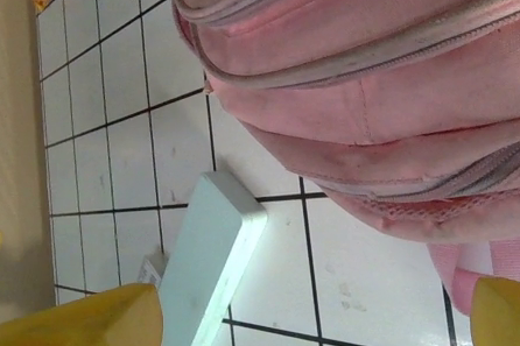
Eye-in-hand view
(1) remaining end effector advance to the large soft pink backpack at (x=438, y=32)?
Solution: 88 mm
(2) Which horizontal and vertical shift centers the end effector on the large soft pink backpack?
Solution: right by 44 mm and up by 34 mm
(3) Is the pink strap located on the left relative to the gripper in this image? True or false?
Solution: false
